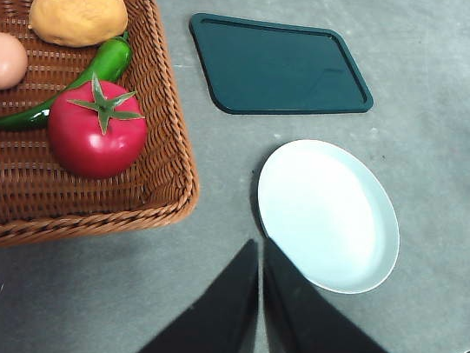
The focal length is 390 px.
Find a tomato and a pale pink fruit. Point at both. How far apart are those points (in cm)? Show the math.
Tomato: pixel (96, 130), depth ≈ 31.1 cm
Pale pink fruit: pixel (0, 60), depth ≈ 34.2 cm
Difference in the image plane ≈ 11.5 cm
Depth difference = 34.2 - 31.1 = 3.1 cm
Total distance = sqrt(difference in the image plane^2 + depth difference^2) = sqrt(11.5^2 + 3.1^2) = 11.9 cm
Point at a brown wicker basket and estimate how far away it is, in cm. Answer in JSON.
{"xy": [172, 164], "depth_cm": 35.8}
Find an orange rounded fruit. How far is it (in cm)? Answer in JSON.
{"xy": [77, 11], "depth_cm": 37.8}
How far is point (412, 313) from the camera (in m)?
0.45
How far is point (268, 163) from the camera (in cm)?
45.2
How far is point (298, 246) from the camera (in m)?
0.43
